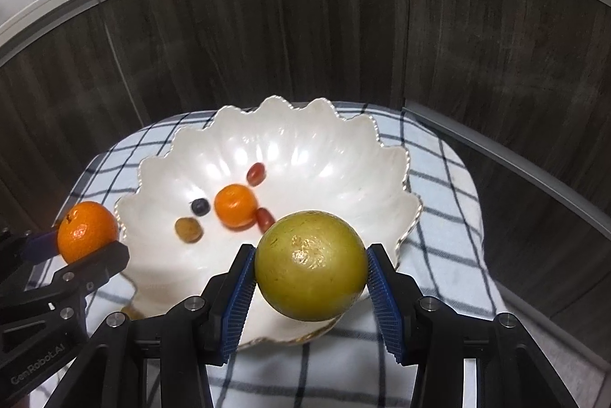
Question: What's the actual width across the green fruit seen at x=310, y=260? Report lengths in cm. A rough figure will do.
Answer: I'd say 4 cm.

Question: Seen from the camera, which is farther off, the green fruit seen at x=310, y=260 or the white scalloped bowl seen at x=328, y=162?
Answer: That's the white scalloped bowl.

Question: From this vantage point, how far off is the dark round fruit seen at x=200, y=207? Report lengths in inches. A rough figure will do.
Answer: Estimated at 11 in.

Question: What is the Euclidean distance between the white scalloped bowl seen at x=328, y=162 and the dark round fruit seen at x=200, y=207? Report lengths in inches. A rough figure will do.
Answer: Just about 6 in.

